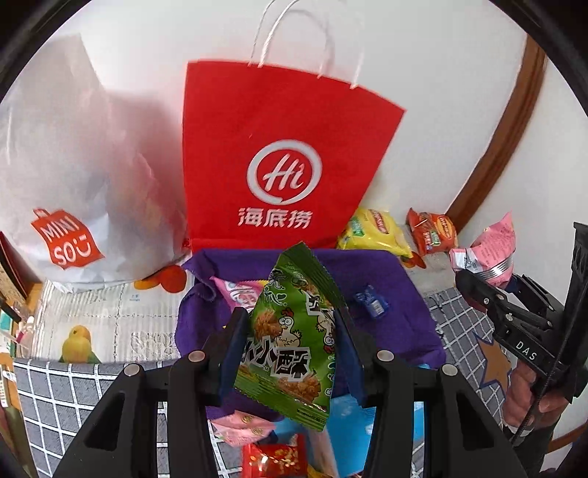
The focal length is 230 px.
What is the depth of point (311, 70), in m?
0.228
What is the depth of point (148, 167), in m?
0.231
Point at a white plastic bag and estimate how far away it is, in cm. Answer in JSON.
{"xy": [117, 213], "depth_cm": 17.7}
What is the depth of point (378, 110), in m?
0.190
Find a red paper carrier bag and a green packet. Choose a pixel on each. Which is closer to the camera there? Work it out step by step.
Red paper carrier bag: pixel (284, 150), depth ≈ 21.8 cm
Green packet: pixel (286, 369), depth ≈ 9.4 cm
Depths: 9.4 < 21.8
Answer: green packet
